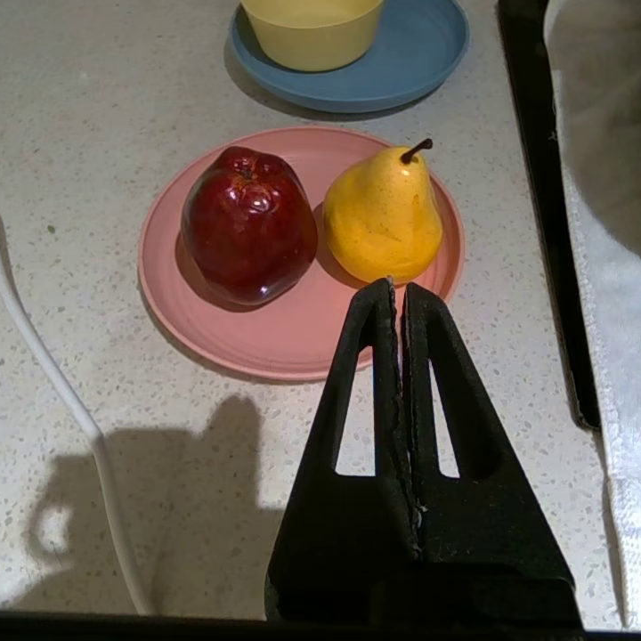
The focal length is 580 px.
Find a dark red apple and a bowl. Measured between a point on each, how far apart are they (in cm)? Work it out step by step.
Dark red apple: pixel (247, 212), depth: about 27.7 cm
Bowl: pixel (315, 34), depth: about 43.2 cm
Gap across the image: about 16.7 cm
Depth gap = 43.2 - 27.7 = 15.5 cm
Straight-line distance = sqrt(gap across the image^2 + depth gap^2) = sqrt(16.7^2 + 15.5^2) = 22.8 cm
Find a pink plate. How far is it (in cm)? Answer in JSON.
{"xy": [271, 341], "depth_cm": 32.2}
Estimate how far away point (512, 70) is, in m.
0.477
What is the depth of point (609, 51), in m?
0.464
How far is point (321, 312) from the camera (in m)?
0.331
